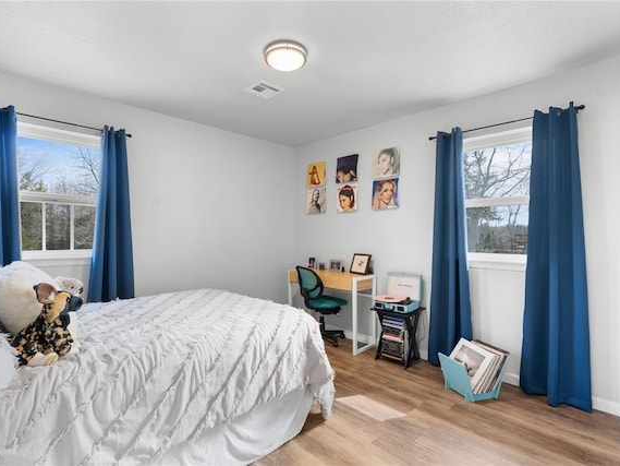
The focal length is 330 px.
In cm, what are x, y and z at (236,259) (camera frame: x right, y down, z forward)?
(-90, 32, 403)

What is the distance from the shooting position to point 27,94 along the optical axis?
2.60 meters

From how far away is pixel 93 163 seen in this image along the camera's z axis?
9.96ft

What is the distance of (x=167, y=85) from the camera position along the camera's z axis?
8.94 feet

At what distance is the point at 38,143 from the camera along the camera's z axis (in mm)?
2781

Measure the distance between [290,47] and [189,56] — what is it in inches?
28.9

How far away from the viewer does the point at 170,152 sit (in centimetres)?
345

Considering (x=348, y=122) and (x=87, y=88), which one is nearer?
(x=87, y=88)

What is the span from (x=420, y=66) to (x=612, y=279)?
80.4 inches

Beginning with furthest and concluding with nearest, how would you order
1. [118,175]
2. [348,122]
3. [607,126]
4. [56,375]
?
[348,122] → [118,175] → [607,126] → [56,375]

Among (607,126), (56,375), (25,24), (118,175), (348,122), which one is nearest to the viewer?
(56,375)

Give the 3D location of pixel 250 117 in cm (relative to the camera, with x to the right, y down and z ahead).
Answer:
(-64, -122, 346)

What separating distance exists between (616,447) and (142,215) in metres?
3.98

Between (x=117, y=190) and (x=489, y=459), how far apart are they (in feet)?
11.1

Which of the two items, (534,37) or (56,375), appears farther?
(534,37)

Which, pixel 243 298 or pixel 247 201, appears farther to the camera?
pixel 247 201

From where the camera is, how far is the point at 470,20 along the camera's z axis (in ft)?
6.32

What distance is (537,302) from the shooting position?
2571 mm

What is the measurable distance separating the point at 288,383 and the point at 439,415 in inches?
45.2

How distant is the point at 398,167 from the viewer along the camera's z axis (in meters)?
3.55

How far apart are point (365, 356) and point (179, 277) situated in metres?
2.15

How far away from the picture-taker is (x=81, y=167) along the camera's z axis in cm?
298

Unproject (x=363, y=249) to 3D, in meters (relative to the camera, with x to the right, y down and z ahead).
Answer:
(0.62, 0.19, 3.87)
